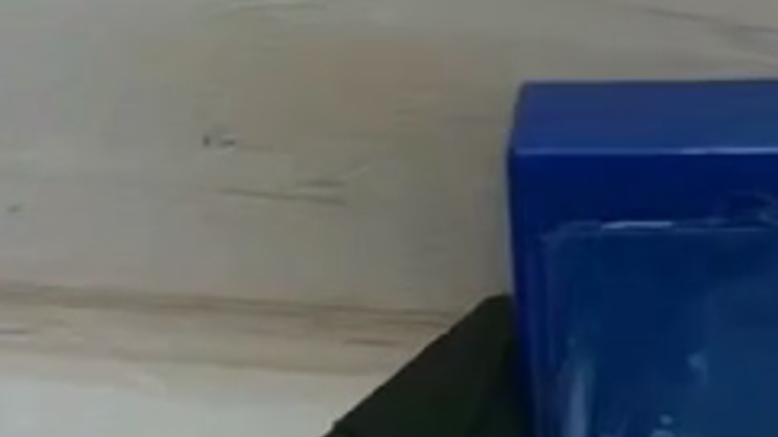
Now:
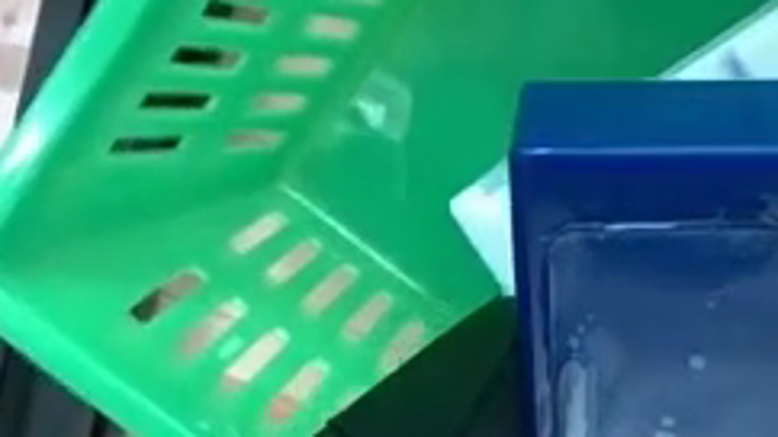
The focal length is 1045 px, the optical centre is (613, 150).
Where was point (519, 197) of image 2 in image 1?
moved
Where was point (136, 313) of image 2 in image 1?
out of view
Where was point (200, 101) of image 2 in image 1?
out of view
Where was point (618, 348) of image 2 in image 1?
moved
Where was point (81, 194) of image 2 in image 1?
out of view
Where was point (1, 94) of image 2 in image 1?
out of view
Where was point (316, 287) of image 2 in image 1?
out of view
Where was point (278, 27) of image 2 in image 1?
out of view
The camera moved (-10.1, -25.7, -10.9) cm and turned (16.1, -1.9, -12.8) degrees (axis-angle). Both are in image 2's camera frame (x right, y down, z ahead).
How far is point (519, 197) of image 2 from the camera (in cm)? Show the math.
Same point in image 1: it moved, so can't triangulate
Depth by eye: about 8.1 cm
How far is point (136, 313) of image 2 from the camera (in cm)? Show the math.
Same point in image 1: out of view, so can't triangulate
Depth by eye: about 13.1 cm
